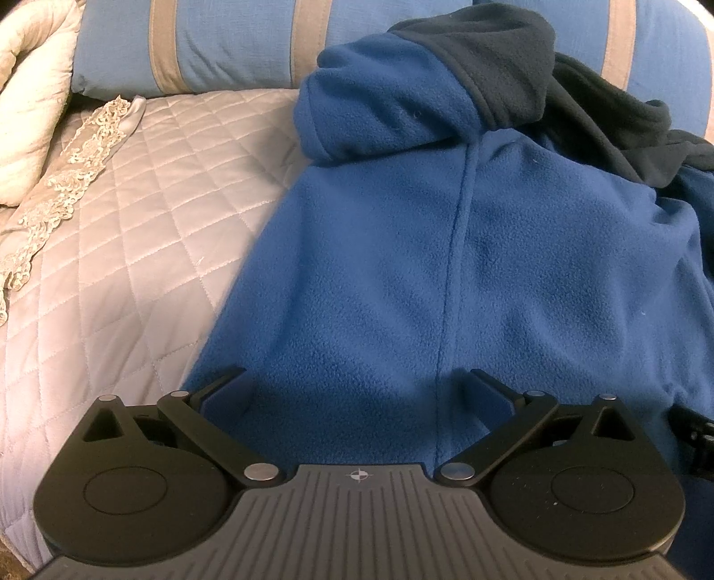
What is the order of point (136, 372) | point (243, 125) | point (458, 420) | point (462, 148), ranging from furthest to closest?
1. point (243, 125)
2. point (462, 148)
3. point (136, 372)
4. point (458, 420)

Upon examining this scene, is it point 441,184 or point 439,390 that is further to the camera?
point 441,184

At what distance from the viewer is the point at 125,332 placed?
15.6 cm

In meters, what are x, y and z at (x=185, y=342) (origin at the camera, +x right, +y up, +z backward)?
(-0.091, -0.022, -0.155)

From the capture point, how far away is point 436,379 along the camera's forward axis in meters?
0.127

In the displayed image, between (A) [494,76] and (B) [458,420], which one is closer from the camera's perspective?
(B) [458,420]

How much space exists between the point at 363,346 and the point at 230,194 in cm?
16.4

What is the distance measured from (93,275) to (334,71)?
21.4 cm

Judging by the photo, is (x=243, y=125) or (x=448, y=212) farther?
(x=243, y=125)

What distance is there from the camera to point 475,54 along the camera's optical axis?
150mm

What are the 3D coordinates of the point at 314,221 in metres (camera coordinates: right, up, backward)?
(-0.023, 0.040, -0.164)

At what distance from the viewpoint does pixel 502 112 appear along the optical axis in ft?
0.522

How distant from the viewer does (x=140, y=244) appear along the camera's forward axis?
7.60 inches

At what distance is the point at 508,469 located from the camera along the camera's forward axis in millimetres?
58

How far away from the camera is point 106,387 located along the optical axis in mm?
136

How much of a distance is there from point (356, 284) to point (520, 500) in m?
0.111

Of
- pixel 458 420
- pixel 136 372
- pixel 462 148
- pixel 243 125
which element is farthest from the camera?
pixel 243 125

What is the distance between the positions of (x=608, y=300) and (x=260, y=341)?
16.8cm

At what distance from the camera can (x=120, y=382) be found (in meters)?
0.139

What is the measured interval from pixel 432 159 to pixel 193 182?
18.5 cm

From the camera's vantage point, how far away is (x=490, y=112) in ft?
0.528

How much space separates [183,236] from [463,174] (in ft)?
0.593

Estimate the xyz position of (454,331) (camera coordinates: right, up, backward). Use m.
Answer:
(0.041, -0.013, -0.136)
